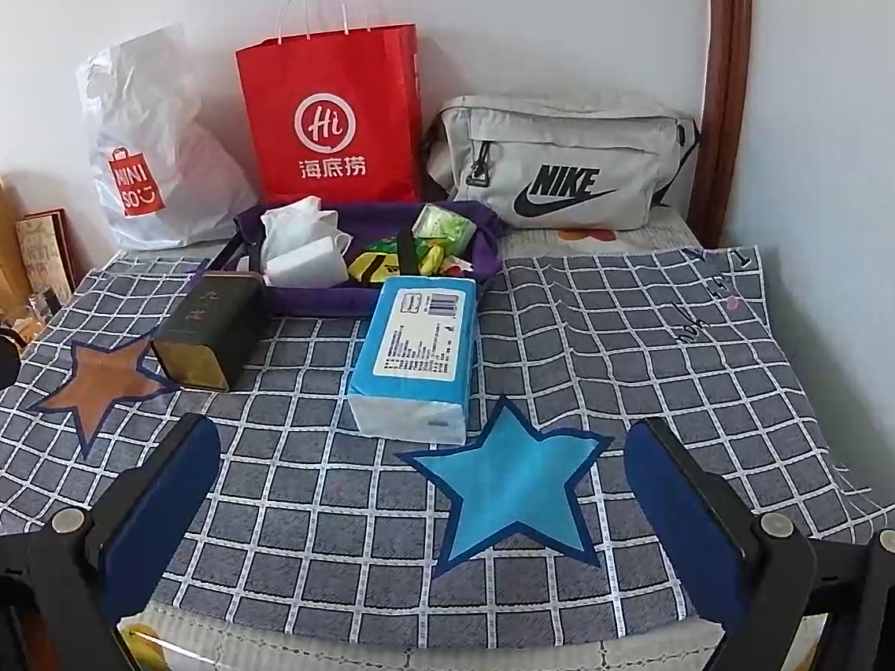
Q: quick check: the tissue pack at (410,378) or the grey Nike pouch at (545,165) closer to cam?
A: the tissue pack
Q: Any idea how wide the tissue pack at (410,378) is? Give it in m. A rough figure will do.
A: approx. 0.09 metres
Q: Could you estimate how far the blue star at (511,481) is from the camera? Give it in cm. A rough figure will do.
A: approx. 34 centimetres
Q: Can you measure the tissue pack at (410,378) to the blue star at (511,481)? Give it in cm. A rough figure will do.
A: approx. 11 centimetres
